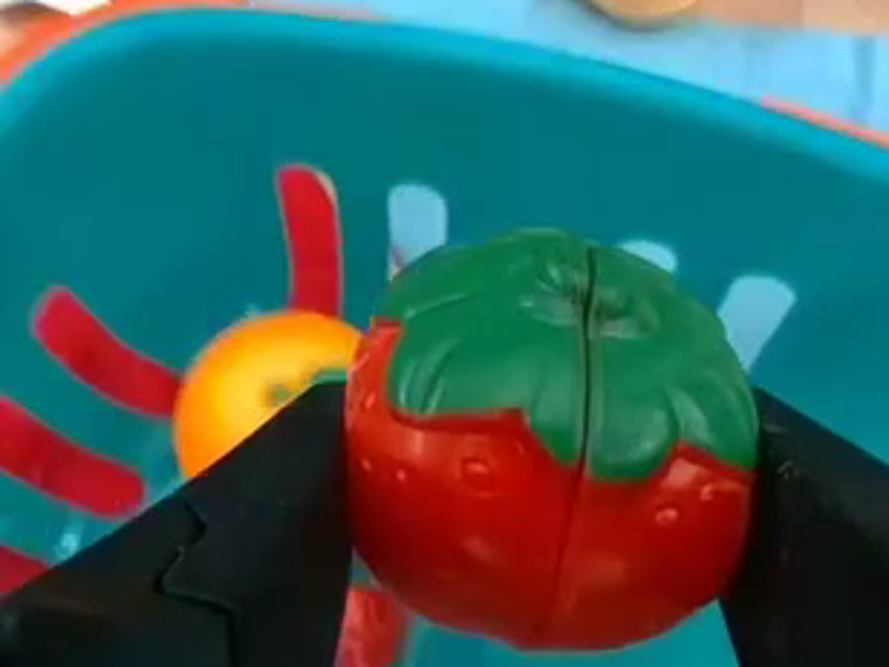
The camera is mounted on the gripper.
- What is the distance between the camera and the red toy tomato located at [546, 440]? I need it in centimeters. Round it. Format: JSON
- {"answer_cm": 8}
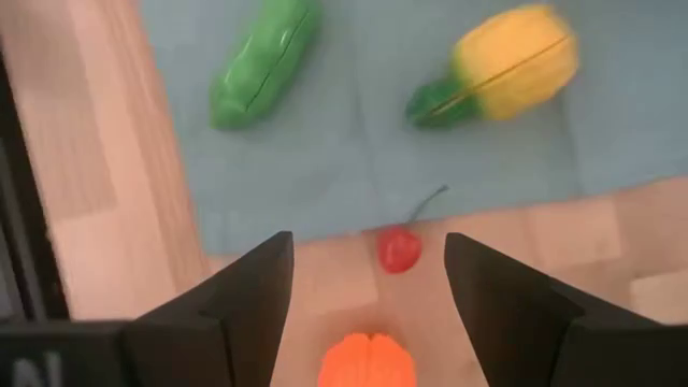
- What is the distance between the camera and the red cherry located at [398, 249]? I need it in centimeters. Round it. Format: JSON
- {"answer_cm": 18}
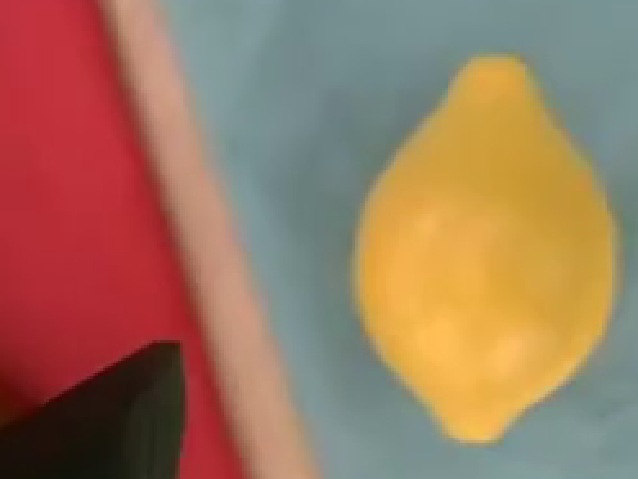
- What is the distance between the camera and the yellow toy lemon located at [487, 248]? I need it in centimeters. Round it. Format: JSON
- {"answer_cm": 13}
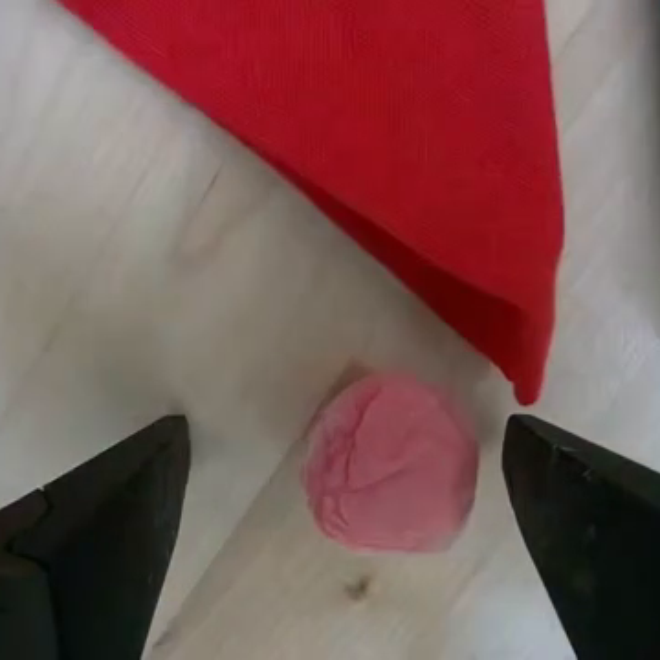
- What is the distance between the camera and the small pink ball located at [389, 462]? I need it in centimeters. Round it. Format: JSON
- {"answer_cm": 9}
